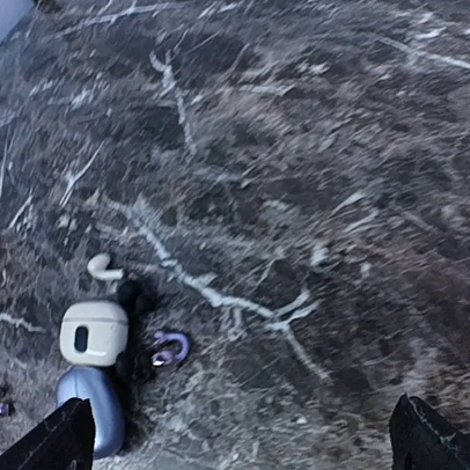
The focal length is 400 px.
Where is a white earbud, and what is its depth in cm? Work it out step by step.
Pixel: (98, 263)
Endpoints: (92, 257), (113, 280)
Span in pixels = sqrt((113 - 92)**2 + (280 - 257)**2) = 31 px
Actual span ~ 2.3 cm
Depth = focal length * actual span / span in pixels = 400 * 2.3 / 31 = 29.7 cm
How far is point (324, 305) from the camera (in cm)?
22.7
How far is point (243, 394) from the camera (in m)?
0.218
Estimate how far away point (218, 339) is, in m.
0.239
